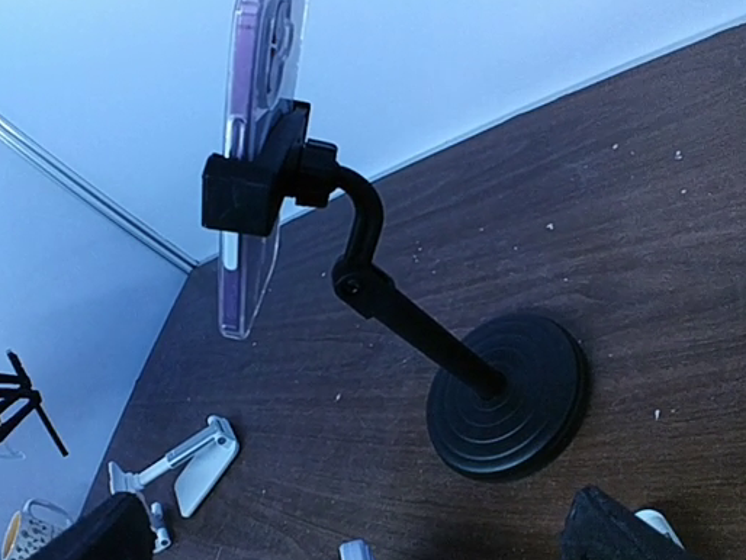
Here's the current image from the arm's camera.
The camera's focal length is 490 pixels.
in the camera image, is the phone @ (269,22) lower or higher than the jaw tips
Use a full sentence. The phone @ (269,22) is higher in the camera image.
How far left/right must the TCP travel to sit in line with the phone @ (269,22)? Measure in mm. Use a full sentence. With respect to the gripper tips, the lateral displacement of the phone @ (269,22) is 27 mm to the left.
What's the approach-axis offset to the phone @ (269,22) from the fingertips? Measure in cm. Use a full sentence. Along the tool axis, the phone @ (269,22) sits beyond the tool tip by 9.5 cm.
